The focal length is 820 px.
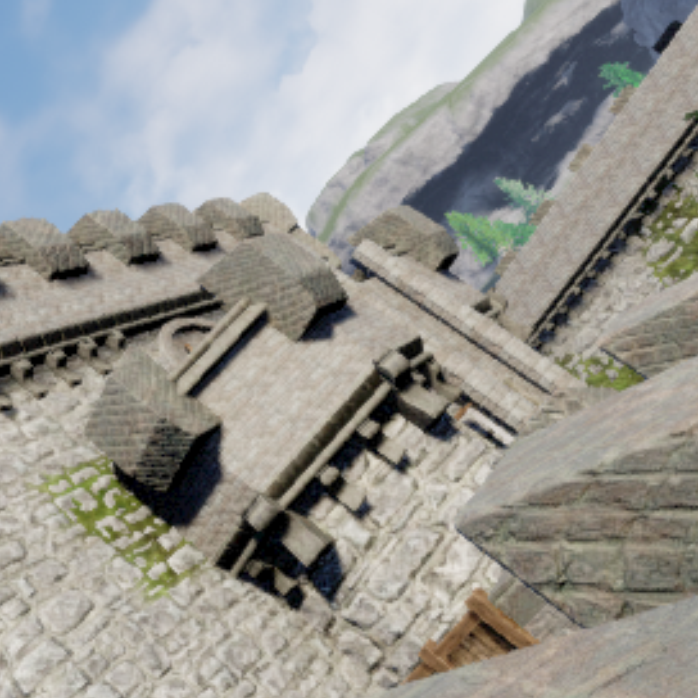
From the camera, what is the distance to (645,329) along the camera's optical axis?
24.6 ft

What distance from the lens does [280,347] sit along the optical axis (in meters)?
14.4

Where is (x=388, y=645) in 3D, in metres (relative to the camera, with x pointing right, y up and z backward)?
(0.54, -4.80, -13.35)

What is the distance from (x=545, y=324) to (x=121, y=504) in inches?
1226

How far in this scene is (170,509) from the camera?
13.9m

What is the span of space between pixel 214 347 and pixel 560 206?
29.5 m

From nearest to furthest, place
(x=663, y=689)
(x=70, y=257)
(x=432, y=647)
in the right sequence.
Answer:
(x=663, y=689) < (x=432, y=647) < (x=70, y=257)

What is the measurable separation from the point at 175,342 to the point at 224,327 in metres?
5.64

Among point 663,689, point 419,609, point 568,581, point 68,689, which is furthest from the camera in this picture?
point 419,609

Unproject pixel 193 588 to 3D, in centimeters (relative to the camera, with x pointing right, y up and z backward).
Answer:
(-258, -395, -1300)

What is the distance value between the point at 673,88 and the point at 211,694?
34193mm

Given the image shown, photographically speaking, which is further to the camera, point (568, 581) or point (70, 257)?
point (70, 257)

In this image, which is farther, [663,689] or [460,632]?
[460,632]

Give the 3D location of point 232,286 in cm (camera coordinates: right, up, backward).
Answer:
(-217, 109, -1465)

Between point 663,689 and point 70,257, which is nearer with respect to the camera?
point 663,689

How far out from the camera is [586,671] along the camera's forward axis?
6.28ft

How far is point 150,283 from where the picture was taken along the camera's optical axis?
2045 cm

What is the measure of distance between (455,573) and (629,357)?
690 centimetres

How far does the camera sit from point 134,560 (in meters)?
12.8

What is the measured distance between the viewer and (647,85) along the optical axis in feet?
126

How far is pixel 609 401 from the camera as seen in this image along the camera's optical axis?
4876 millimetres

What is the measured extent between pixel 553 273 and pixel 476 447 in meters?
27.9

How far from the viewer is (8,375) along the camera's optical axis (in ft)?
48.9
